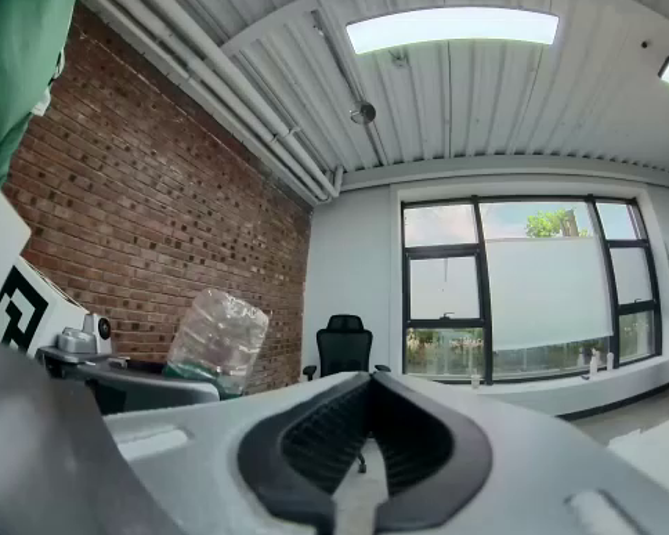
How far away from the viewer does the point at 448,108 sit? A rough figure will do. Maybe 55 in.
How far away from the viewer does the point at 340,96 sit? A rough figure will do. Maybe 61 in.
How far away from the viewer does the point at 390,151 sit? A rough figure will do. Maybe 83 in.
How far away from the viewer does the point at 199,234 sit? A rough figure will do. Maybe 55 in.
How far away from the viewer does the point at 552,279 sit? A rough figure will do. Maybe 60 in.
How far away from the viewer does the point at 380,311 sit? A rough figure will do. Maybe 81 in.
